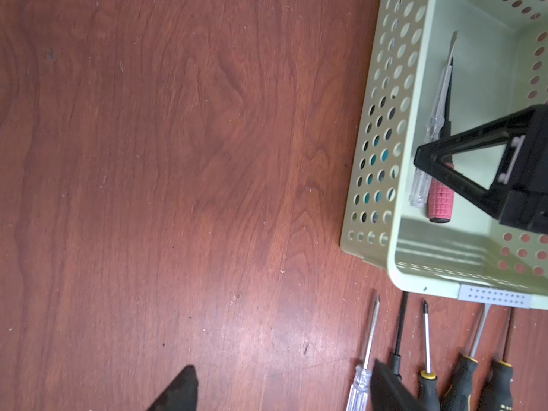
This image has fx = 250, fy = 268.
Operator: Relative to the gripper's current aim, how far over and up or down is the pale green perforated plastic bin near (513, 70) (inches)?
Robot: Right 10.3 inches, then up 4.3 inches
Operator: Do you know how far the fingertips are from the black-and-yellow rubber-handled screwdriver near (456, 398) (inches)?
Robot: ~11.2 inches
